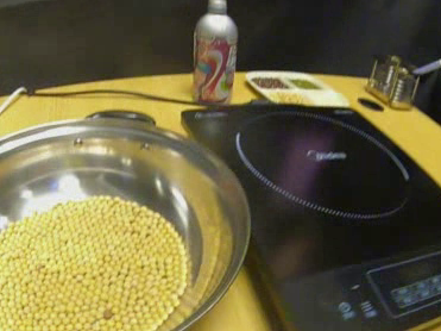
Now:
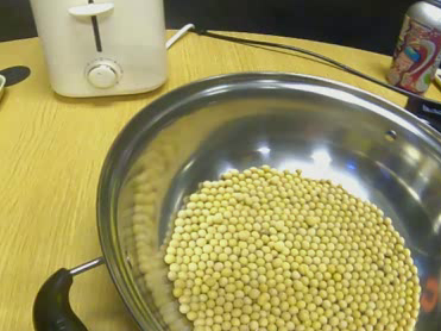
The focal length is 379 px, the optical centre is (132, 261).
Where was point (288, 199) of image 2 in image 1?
[67, 222]
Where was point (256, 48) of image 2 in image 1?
[73, 98]
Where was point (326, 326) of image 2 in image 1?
[87, 313]
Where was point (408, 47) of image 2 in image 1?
[199, 61]
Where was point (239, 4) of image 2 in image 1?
[65, 58]
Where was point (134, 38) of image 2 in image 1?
out of view
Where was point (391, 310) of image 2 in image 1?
[151, 292]
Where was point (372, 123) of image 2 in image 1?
[127, 145]
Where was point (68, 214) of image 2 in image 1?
out of view
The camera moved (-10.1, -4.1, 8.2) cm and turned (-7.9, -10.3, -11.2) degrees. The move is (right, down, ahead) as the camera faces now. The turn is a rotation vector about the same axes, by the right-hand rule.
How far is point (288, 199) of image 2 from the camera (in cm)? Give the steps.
Match in image 1: (67, 222)
Lens distortion: too large to triangulate
Depth ≈ 25.0 cm
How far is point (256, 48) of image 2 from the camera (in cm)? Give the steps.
Match in image 1: (73, 98)
Lens distortion: too large to triangulate
Depth ≈ 41.4 cm
